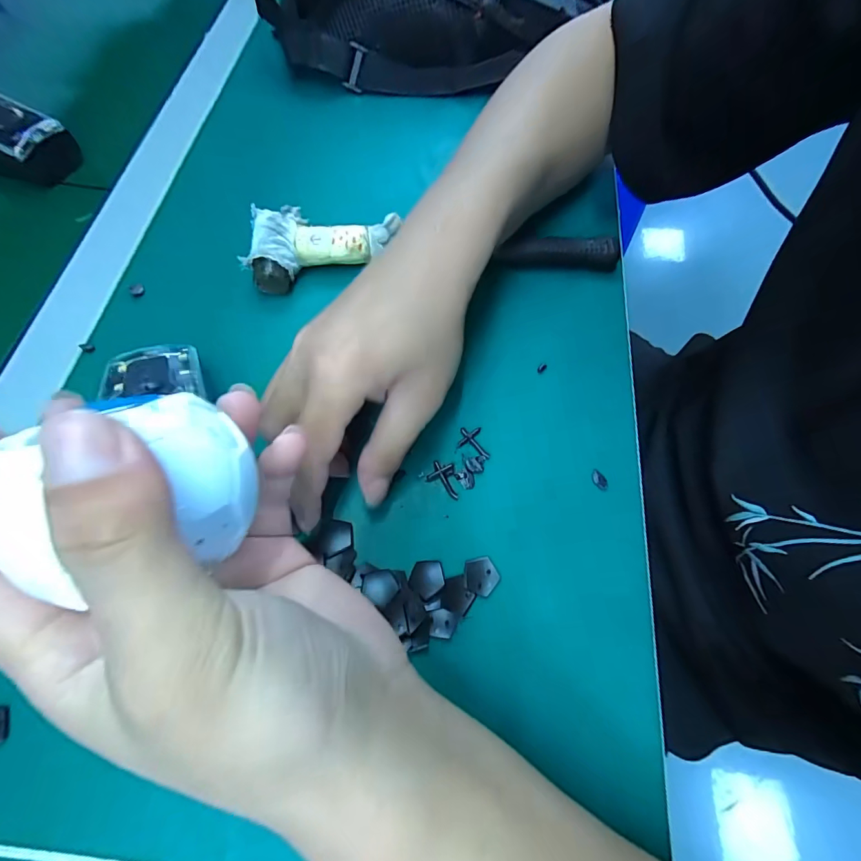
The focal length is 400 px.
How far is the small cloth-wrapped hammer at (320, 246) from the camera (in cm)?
28.2
